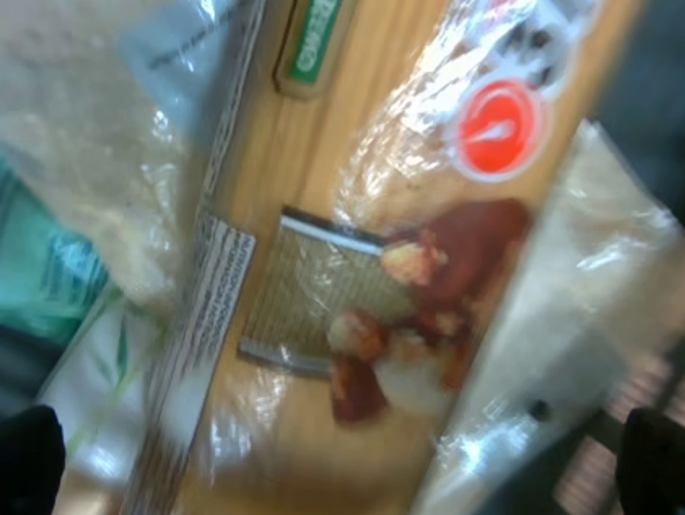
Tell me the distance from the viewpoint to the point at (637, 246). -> 7 in or so.
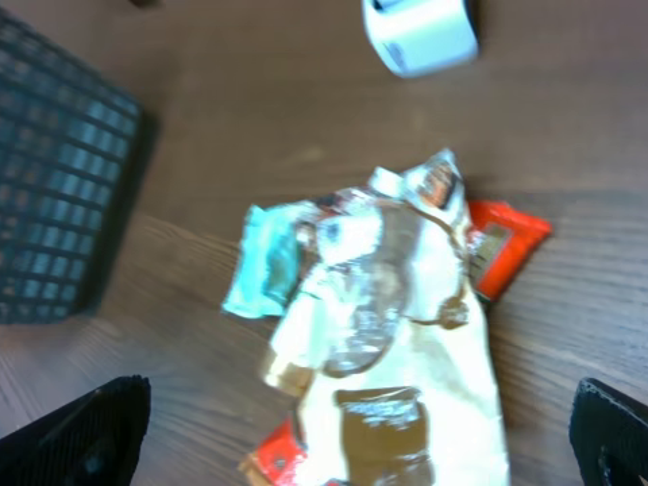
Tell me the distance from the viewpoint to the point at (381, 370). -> 11 in or so.
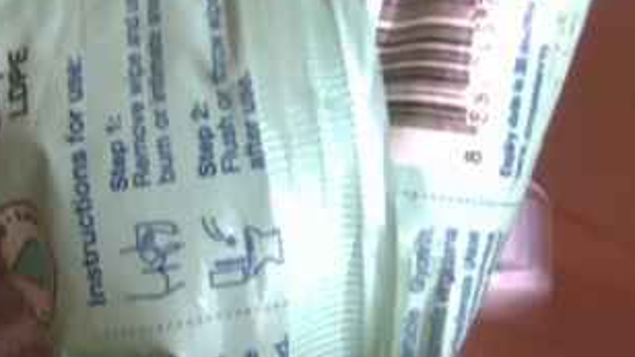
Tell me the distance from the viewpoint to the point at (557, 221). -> 33 in or so.
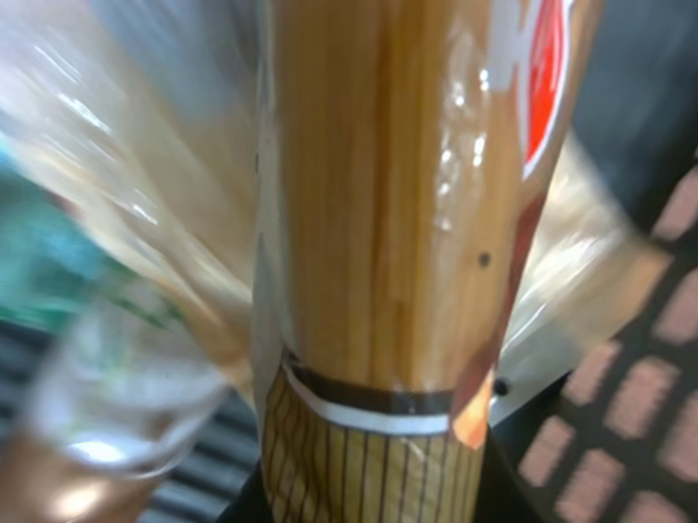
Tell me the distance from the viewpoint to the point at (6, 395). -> 7 in or so.
